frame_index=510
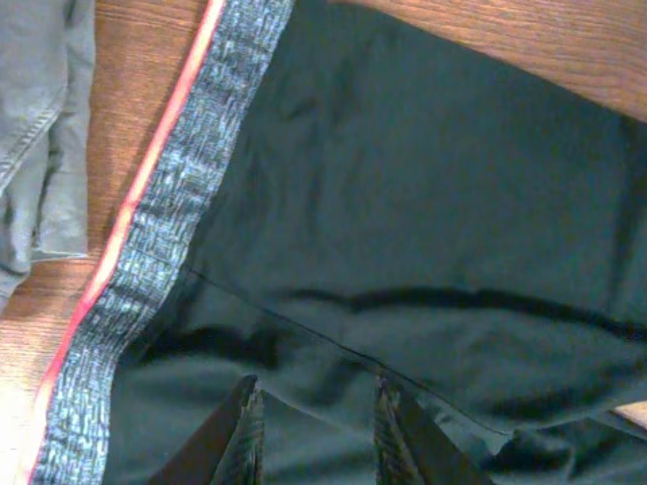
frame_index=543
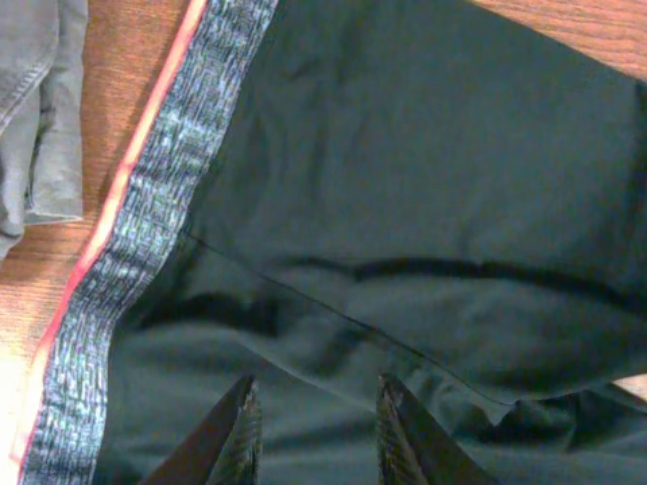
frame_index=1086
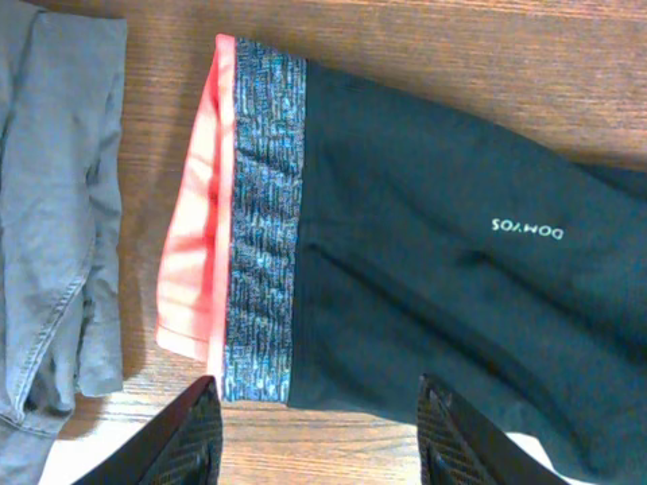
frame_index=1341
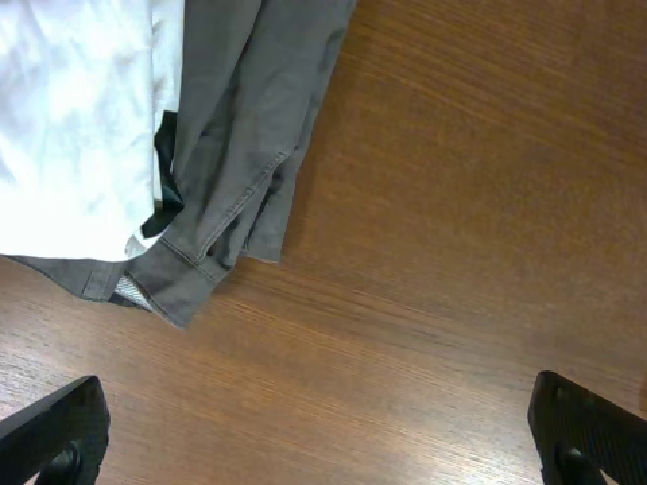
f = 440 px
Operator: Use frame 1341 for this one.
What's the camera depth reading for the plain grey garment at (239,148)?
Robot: Approximately 250 mm
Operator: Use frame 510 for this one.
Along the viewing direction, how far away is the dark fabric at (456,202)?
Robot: Approximately 289 mm
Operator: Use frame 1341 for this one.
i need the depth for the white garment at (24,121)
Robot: Approximately 204 mm
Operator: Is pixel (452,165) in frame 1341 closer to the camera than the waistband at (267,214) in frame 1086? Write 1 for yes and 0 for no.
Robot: 0
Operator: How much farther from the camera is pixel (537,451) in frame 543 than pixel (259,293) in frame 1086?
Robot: 52 mm
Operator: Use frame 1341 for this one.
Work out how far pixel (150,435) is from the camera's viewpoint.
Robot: Approximately 328 mm
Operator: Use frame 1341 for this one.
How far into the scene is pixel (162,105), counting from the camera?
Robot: Approximately 226 mm
